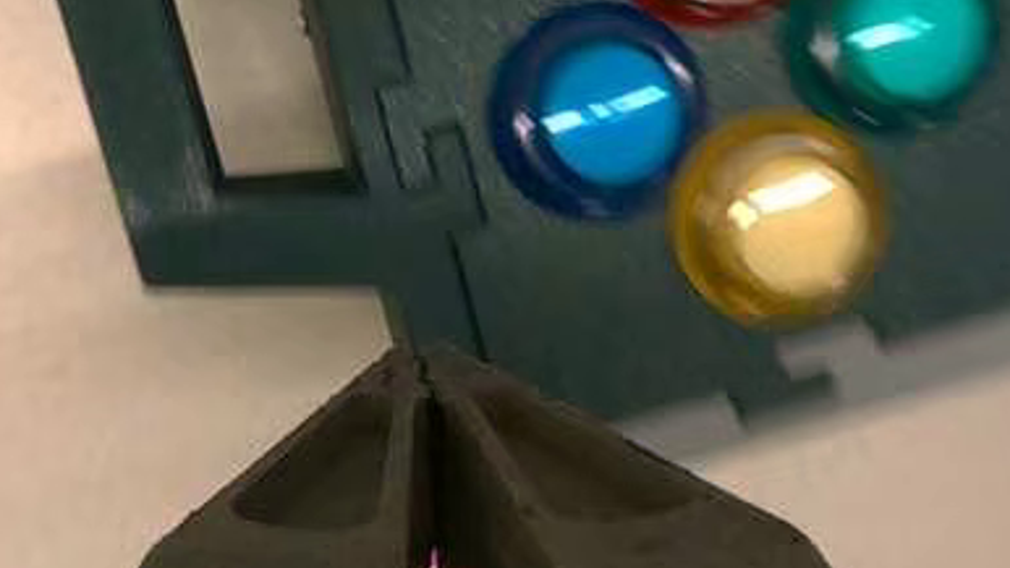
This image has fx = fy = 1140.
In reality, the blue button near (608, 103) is 21 mm wide.
